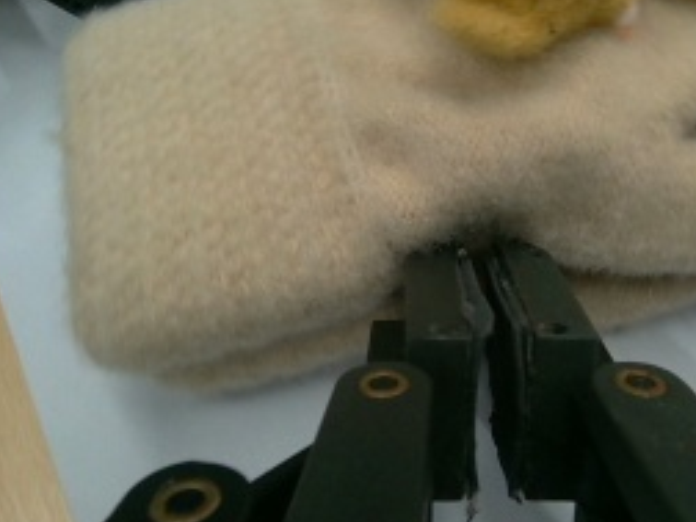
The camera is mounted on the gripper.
The spot at pixel (639, 421) and the glove at (390, 158) differ in depth, and the closer of them is the spot at pixel (639, 421).
The spot at pixel (180, 31) appears at a camera distance of 0.106 metres.
The range from the camera to the spot at pixel (528, 59) is 0.092 metres.
From where the picture was taken, the spot at pixel (294, 313) is about 0.090 metres away.
